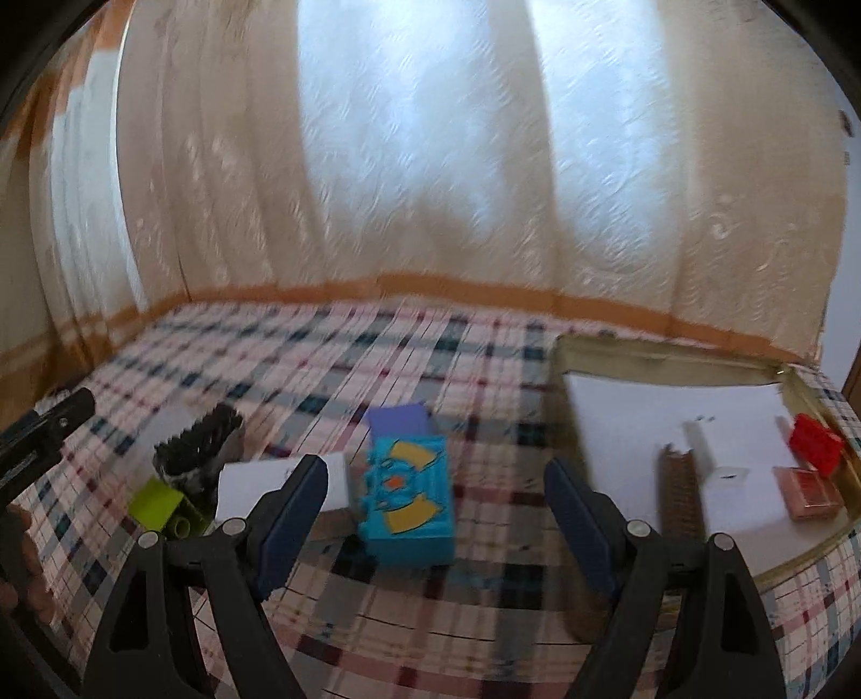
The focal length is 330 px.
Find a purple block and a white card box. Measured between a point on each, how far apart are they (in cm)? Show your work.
Purple block: at (401, 421), depth ≈ 20.7 cm
White card box: at (251, 485), depth ≈ 15.2 cm
Difference in the image plane ≈ 8.4 cm
Depth difference = 20.7 - 15.2 = 5.5 cm
Total distance = sqrt(difference in the image plane^2 + depth difference^2) = sqrt(8.4^2 + 5.5^2) = 10.0 cm
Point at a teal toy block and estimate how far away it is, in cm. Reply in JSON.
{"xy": [408, 501], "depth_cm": 14.4}
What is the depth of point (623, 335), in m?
0.334
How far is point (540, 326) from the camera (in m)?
0.352
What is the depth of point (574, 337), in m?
0.230
